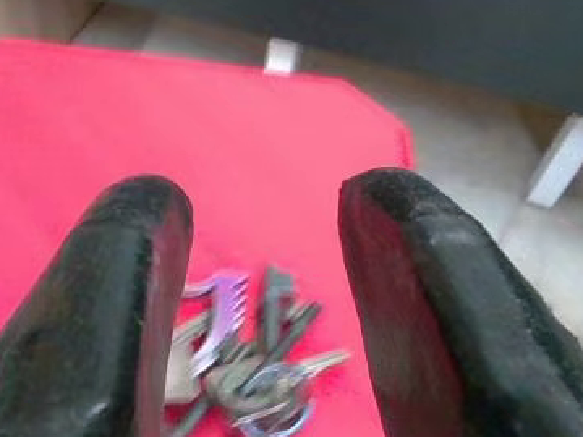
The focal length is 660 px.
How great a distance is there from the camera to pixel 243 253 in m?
0.295

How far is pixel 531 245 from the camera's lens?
0.921 meters

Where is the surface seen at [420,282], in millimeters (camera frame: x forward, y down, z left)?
(67, 6, -13)

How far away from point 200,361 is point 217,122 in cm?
16.4

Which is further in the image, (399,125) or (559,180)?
(559,180)

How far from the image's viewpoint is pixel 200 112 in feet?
1.189

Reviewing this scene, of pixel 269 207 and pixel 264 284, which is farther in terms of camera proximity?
pixel 269 207

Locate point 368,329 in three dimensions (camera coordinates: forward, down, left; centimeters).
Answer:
(8.9, 1.5, -1.0)

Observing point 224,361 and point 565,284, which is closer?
point 224,361

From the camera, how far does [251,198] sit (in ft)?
1.056

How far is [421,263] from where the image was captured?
69 millimetres

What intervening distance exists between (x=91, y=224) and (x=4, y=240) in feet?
0.790

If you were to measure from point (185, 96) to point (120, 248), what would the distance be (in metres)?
0.314

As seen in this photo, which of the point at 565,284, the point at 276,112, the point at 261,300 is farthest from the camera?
the point at 565,284

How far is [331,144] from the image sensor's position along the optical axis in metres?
0.357

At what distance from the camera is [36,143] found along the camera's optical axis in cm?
32.9

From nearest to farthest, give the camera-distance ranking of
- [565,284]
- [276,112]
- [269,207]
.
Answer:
1. [269,207]
2. [276,112]
3. [565,284]

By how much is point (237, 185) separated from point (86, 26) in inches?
35.83

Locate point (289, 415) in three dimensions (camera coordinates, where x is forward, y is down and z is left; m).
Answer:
(0.229, 0.069, 0.001)

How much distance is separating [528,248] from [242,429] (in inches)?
30.43

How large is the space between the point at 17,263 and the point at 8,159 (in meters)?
0.066

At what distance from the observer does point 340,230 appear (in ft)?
0.346

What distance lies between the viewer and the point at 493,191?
98.1cm
